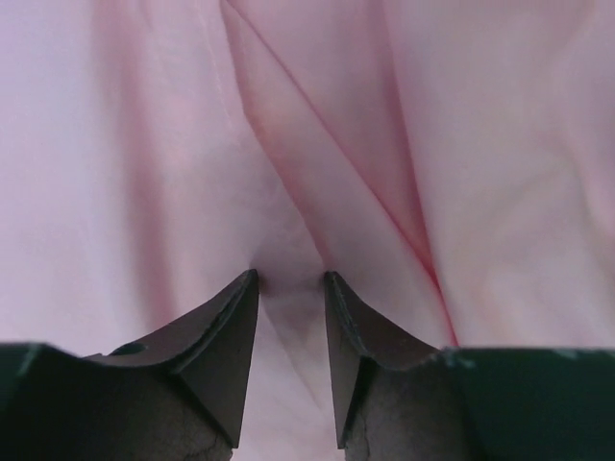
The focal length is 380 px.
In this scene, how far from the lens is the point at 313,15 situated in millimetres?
119

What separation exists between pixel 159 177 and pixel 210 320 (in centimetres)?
7.1

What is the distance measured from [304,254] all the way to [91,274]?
88 millimetres

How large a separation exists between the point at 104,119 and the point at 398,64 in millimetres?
103

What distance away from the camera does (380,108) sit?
129 millimetres

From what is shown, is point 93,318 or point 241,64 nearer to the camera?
point 241,64

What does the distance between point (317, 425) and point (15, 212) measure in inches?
6.24

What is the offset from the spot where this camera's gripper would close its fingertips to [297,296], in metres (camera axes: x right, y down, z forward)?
(0.002, 0.008, 0.006)

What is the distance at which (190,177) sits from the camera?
140 mm

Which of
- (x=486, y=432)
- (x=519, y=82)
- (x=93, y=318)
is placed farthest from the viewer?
(x=93, y=318)

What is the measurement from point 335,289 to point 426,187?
5.1 centimetres

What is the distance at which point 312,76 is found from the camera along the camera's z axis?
126 millimetres

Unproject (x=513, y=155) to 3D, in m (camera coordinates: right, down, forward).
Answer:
(0.073, -0.028, 0.132)

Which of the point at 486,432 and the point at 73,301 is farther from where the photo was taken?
the point at 73,301

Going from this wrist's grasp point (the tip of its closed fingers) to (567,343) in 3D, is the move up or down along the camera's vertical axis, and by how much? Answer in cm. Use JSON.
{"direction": "down", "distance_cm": 2.7}

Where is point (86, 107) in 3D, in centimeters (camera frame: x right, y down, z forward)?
(-7.6, -4.5, 13.0)

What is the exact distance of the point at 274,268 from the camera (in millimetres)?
151

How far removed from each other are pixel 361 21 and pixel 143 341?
112 mm

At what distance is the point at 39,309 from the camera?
16.2 centimetres

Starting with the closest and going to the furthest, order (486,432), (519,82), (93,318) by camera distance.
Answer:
(486,432)
(519,82)
(93,318)

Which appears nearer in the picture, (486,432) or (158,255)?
(486,432)

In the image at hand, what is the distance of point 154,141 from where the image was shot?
0.444ft

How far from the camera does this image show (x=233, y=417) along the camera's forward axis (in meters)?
0.089

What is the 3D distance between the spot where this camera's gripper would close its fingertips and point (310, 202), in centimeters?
3.1

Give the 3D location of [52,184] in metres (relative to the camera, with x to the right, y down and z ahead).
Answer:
(-0.095, -0.019, 0.141)

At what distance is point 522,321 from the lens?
15.1 cm

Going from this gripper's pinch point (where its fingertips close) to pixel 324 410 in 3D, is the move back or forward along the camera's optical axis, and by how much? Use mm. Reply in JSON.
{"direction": "forward", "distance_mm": 29}
